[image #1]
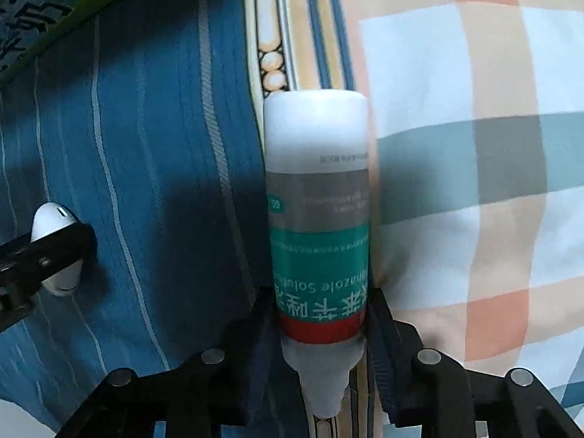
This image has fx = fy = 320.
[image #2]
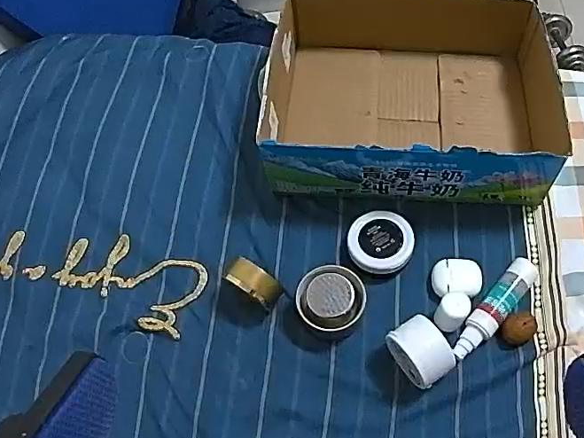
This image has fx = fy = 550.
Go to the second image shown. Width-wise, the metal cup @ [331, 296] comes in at 6.9cm.
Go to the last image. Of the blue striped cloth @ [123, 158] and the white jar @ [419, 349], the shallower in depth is the white jar.
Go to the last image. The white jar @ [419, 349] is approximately 5.1cm in width.
